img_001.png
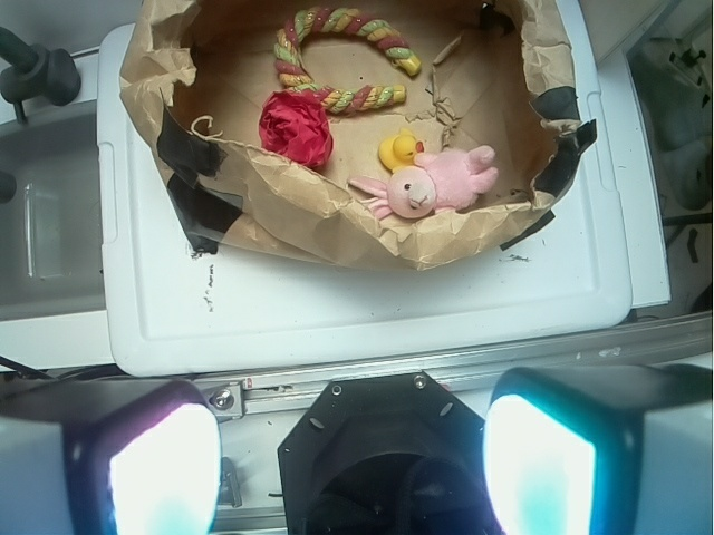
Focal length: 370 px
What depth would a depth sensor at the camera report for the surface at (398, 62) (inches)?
11.1
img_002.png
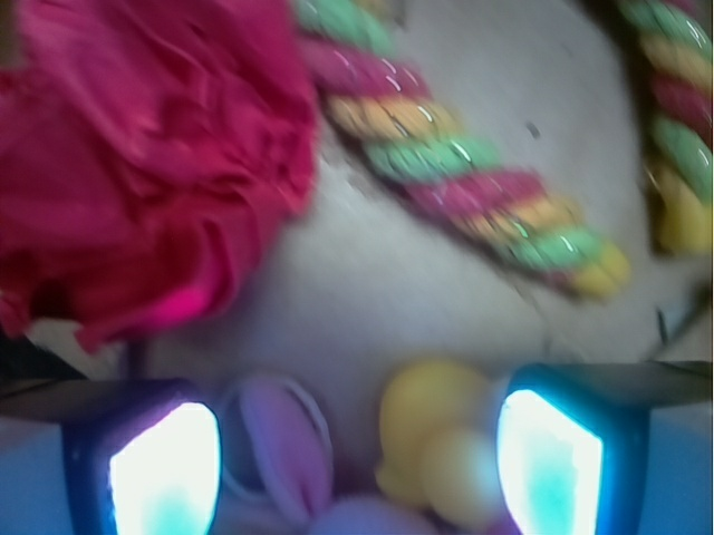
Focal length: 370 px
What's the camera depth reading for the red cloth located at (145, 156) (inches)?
1.6
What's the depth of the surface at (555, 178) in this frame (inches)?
3.3
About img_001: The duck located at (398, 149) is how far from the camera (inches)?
10.8
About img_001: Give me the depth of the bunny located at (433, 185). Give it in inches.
9.9
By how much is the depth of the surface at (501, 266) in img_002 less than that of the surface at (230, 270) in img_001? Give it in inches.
8.0
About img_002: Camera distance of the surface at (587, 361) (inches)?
3.3
